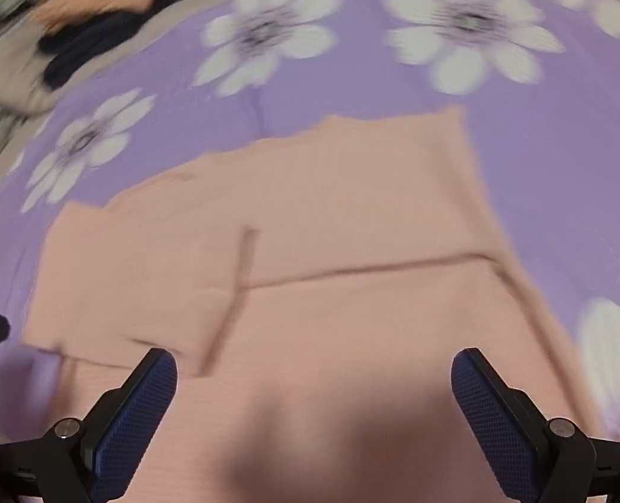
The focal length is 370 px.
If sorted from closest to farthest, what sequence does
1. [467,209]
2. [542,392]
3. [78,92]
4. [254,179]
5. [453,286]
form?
[542,392] < [453,286] < [467,209] < [254,179] < [78,92]

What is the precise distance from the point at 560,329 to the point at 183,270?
10.28 inches

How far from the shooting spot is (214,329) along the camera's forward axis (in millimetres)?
235

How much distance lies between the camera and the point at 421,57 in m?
0.37

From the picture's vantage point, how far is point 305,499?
16.1 centimetres

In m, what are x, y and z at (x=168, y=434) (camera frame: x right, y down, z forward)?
(-0.088, 0.113, 0.196)

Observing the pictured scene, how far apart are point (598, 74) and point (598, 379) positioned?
36.1cm

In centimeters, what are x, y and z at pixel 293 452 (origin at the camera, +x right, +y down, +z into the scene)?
(-0.9, 10.9, 17.8)

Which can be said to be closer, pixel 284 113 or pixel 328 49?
pixel 284 113

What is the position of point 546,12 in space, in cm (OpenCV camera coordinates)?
(33.1, -33.9, 35.4)

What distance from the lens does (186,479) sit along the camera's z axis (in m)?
0.18

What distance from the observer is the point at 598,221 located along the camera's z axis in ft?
0.70

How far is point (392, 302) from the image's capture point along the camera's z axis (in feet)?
0.72

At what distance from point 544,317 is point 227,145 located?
324 millimetres

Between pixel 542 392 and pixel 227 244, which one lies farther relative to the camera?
pixel 227 244

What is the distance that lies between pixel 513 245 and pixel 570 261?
0.04 metres

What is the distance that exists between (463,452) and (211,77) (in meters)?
0.52

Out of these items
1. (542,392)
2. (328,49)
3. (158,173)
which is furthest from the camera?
(328,49)

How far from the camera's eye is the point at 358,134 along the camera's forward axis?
317mm

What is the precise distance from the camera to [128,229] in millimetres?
304

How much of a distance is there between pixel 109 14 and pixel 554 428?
32.15 inches

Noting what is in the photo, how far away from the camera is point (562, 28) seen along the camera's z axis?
1.110 ft

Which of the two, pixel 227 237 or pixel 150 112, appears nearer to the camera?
pixel 227 237
